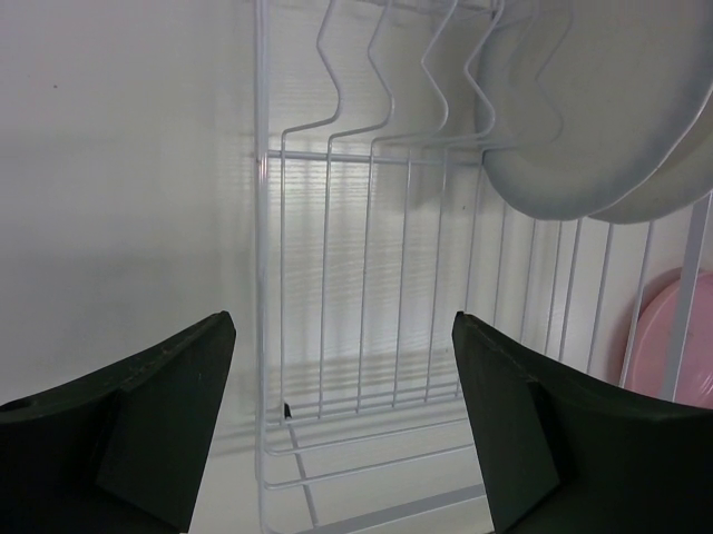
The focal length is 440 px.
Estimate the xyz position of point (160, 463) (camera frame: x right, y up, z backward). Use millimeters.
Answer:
(-44, -43, -95)

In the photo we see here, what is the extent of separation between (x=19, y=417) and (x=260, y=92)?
261 mm

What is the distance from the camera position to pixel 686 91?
0.185 meters

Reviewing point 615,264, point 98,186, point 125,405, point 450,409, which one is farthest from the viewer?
point 615,264

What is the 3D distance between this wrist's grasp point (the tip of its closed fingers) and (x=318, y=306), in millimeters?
185

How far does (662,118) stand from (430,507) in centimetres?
24.2

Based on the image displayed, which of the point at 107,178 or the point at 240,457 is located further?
the point at 240,457

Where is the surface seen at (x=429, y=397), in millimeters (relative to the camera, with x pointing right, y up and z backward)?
(61, -115, -386)

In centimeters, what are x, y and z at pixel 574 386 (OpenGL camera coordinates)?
(4.0, -2.2, -8.1)

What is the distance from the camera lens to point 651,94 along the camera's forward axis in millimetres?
201

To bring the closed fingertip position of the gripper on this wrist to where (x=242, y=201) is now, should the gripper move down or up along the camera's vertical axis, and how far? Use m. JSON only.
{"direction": "up", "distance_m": 0.063}

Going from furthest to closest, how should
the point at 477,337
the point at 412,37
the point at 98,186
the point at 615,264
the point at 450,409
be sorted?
the point at 615,264 → the point at 450,409 → the point at 412,37 → the point at 98,186 → the point at 477,337

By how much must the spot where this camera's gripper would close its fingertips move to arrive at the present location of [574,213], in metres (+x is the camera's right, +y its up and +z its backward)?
(0.128, 0.050, -0.097)

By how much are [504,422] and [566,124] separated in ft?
0.739

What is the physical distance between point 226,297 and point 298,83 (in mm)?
155

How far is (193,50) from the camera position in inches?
10.62

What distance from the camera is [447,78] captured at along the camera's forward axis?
1.095 ft

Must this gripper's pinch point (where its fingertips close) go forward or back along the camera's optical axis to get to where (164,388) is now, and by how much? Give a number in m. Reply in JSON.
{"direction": "back", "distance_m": 0.052}

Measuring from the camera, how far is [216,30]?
0.893ft

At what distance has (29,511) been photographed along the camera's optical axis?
62 millimetres

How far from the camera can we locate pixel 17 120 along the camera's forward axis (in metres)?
0.246

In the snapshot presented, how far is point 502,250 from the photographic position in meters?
0.384

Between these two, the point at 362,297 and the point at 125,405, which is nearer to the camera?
the point at 125,405

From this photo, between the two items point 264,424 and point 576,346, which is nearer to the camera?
point 264,424

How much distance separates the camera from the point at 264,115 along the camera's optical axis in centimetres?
29.0

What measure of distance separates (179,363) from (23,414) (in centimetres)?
4.1

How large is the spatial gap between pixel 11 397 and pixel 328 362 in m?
0.207
